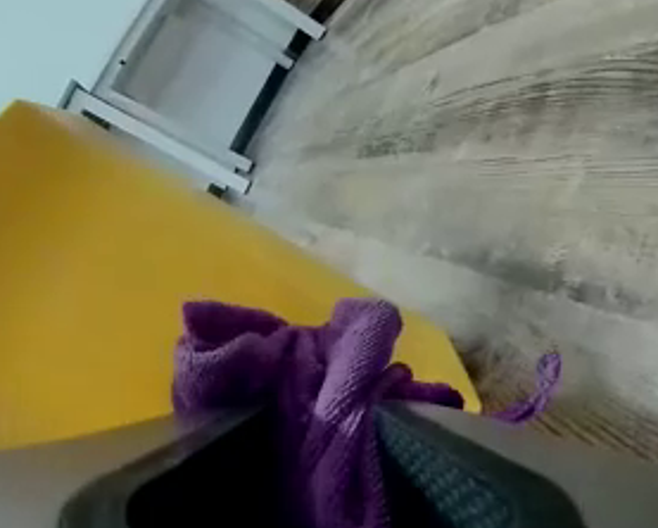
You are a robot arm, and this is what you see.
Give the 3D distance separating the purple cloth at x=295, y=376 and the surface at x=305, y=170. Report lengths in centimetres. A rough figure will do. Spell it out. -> Seventy-three centimetres.
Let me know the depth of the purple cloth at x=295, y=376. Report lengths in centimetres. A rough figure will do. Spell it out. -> Eleven centimetres.
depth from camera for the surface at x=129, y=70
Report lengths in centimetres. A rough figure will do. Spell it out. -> One hundred thirty-six centimetres.
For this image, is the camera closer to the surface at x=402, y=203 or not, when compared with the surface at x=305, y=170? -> Yes.
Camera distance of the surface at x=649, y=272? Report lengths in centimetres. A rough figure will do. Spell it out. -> Sixteen centimetres.
